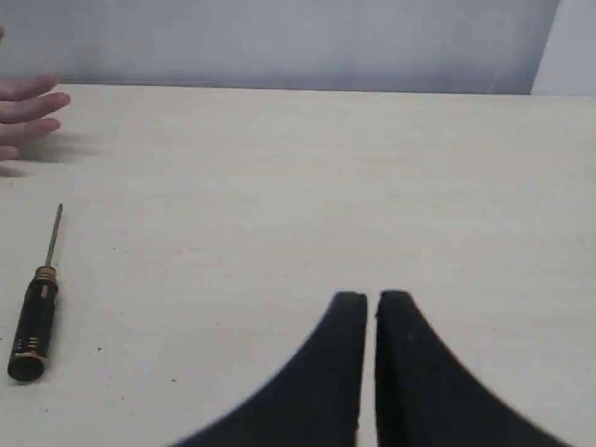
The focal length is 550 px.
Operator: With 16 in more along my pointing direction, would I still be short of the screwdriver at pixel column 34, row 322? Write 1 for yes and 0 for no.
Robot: 0
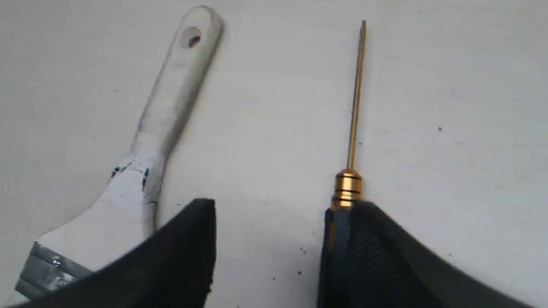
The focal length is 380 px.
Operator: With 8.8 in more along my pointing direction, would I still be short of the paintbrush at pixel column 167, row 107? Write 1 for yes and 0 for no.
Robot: 0
